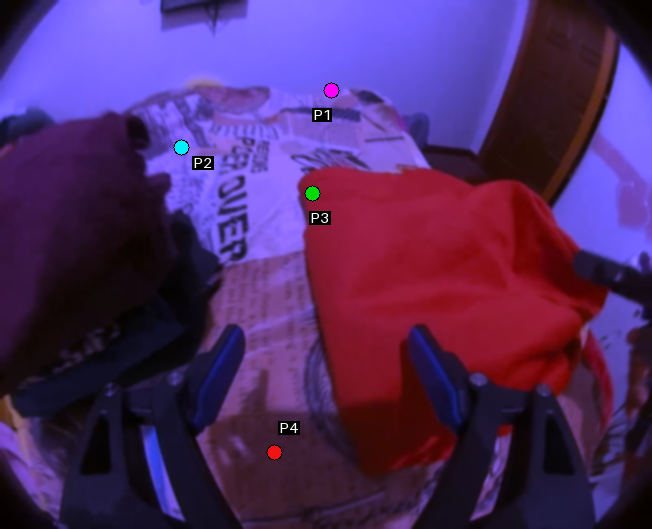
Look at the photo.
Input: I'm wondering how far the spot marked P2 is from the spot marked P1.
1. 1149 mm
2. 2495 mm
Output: 1.
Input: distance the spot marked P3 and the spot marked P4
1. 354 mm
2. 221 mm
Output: 2.
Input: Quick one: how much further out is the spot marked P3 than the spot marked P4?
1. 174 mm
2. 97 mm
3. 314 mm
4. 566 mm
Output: 2.
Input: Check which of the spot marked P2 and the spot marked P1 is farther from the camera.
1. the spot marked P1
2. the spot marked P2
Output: 1.
